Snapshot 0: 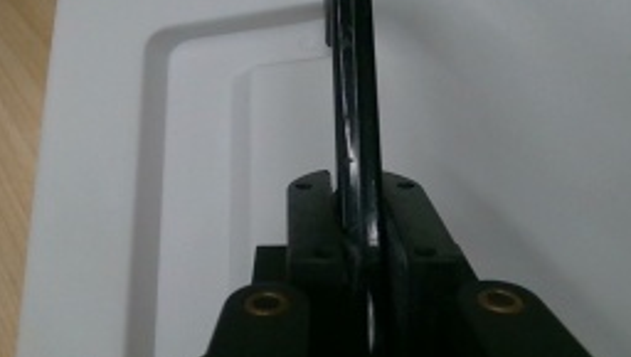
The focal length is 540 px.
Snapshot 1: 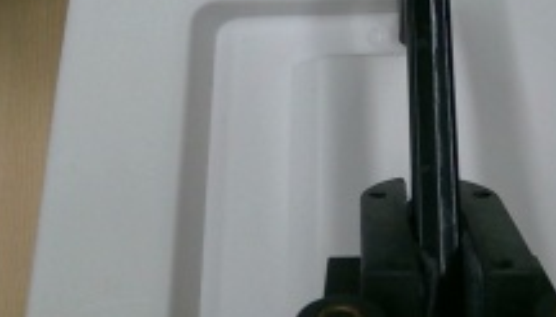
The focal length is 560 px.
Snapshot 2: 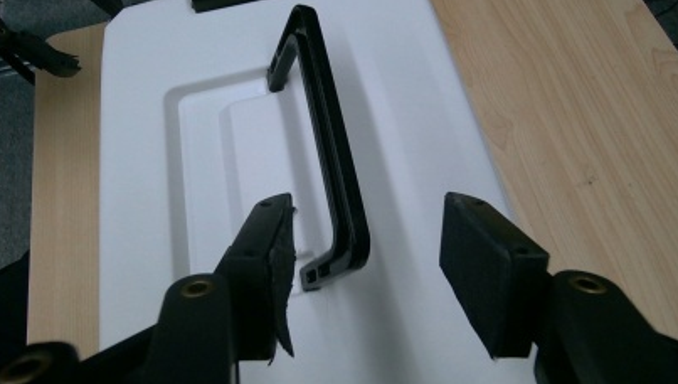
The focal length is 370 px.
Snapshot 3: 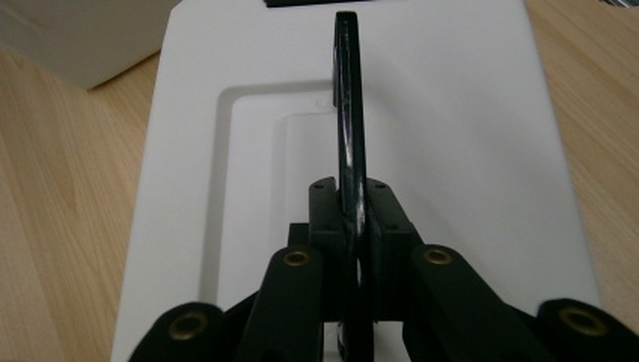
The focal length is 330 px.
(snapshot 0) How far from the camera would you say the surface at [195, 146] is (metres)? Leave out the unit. 0.170
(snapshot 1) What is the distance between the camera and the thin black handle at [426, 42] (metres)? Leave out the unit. 0.094
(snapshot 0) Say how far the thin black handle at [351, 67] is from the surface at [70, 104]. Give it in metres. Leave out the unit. 0.129
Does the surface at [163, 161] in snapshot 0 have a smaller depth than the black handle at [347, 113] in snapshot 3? Nope
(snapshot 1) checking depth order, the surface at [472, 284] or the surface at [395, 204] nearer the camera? surface at [472, 284]
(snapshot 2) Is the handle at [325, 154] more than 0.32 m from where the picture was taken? Nope
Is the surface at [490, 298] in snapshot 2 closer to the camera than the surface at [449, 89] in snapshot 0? Yep
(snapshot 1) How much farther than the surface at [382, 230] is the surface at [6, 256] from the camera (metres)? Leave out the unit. 0.237
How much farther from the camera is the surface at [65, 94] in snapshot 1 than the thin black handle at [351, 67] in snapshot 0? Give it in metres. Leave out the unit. 0.124
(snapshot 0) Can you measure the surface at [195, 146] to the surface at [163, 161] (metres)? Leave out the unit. 0.012
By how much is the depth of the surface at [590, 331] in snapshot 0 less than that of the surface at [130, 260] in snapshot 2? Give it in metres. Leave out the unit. 0.023
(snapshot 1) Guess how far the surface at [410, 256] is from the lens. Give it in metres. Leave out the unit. 0.079
